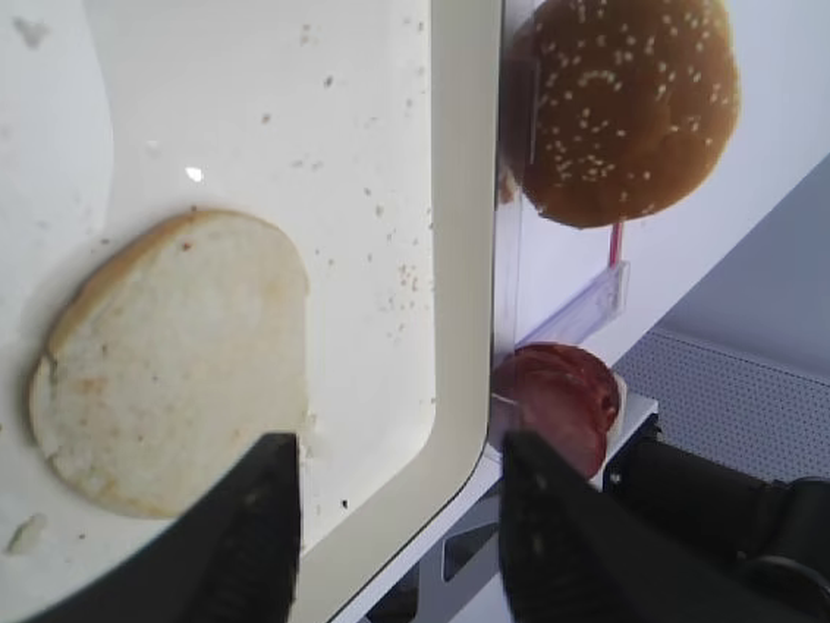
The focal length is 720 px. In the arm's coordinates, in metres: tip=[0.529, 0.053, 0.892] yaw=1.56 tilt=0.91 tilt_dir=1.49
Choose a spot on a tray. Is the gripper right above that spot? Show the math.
Tray: at (329, 120)
Spot straight below the gripper: (68, 326)
Offset right in the picture ≈ 0.093 m
Offset up in the picture ≈ 0.038 m
Picture right, in the arm's axes = (cos(yaw), sin(yaw)) = (cos(1.56), sin(1.56)) = (0.011, 1.000)
Picture up, in the arm's axes = (-sin(yaw), cos(yaw)) = (-1.000, 0.011)
Move = offset right * picture right + offset up * picture up = 0.093 * (0.011, 1.000) + 0.038 * (-1.000, 0.011) = (-0.037, 0.093) m
Goal = tip + move = (0.529, 0.053) + (-0.037, 0.093) = (0.492, 0.146) m
Distance to move = sqrt((-0.037)^2 + 0.093^2) = 0.100 m
Lined up (within 0.02 m)? 0.100 >= 0.02, so no
